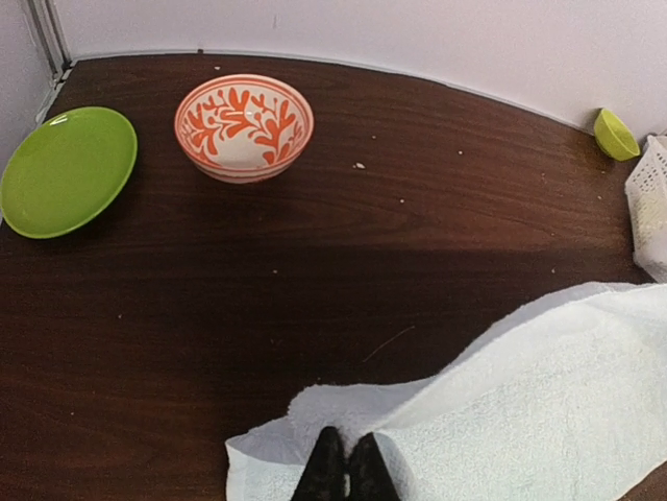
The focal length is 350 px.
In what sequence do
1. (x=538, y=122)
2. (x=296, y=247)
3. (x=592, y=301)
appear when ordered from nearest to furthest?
1. (x=592, y=301)
2. (x=296, y=247)
3. (x=538, y=122)

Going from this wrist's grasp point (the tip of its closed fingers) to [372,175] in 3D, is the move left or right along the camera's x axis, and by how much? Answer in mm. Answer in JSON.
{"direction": "right", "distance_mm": 29}

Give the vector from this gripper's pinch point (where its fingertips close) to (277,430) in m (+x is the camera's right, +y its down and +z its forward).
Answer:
(-0.047, 0.067, 0.133)

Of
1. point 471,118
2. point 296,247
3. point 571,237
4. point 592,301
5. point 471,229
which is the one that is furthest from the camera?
point 471,118

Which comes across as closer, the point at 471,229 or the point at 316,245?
the point at 316,245

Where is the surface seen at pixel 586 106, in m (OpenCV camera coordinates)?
(0.458, -0.289, 0.506)

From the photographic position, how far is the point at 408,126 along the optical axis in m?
0.388

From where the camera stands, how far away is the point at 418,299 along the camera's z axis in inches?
11.79

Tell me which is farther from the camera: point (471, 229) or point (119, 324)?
point (471, 229)

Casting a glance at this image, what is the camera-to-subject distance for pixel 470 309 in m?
0.308

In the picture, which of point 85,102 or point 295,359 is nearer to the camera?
point 295,359

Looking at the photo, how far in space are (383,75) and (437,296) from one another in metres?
0.304

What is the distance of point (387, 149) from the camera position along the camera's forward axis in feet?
1.192

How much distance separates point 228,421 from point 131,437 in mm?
75

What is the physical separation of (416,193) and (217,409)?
26.9cm

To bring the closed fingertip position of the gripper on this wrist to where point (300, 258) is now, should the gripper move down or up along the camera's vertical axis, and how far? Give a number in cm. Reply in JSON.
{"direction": "up", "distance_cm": 5.5}

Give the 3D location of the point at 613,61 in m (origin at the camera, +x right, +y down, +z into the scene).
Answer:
(0.462, -0.340, 0.407)

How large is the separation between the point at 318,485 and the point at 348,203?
10.93 inches

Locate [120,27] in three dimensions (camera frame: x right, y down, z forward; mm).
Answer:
(-286, -300, 320)

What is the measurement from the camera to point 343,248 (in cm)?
30.1

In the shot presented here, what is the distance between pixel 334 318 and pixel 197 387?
0.117 m

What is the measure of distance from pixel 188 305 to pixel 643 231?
0.610 meters

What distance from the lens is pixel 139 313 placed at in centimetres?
23.5

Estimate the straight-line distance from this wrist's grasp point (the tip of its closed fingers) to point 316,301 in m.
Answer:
0.186

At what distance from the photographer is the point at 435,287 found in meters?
0.308

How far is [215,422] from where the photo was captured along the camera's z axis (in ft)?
0.722

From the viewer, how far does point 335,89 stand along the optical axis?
1.264ft
